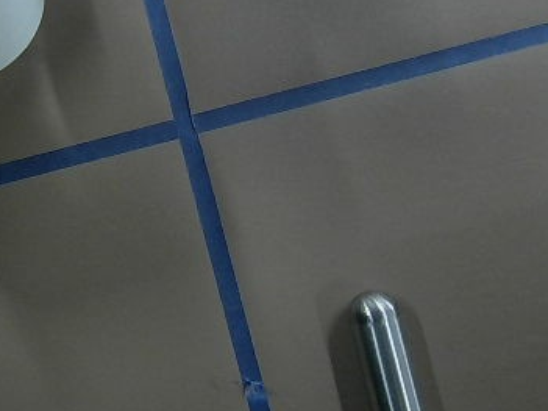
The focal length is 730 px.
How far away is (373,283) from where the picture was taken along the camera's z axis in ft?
1.209

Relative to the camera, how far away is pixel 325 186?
363 millimetres

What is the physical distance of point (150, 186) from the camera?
0.354 m

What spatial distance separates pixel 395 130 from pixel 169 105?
0.113 metres

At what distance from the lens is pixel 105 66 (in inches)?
13.70

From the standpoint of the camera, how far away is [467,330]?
0.375m

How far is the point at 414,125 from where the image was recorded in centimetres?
36.5

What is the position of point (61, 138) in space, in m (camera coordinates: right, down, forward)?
(-0.104, -0.033, 0.348)

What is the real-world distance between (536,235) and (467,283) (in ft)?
0.138

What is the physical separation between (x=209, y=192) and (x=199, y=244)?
0.085 ft

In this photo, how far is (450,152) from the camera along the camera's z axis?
0.368 metres

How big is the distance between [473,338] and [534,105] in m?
0.120

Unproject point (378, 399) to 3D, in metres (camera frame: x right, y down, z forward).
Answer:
(0.049, 0.092, 0.359)

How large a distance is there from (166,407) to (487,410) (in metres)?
0.160

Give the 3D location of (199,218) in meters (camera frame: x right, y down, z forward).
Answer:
(-0.037, 0.006, 0.358)

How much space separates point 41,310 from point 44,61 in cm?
12.2

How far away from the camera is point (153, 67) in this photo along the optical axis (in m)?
0.351

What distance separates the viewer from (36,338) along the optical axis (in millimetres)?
353
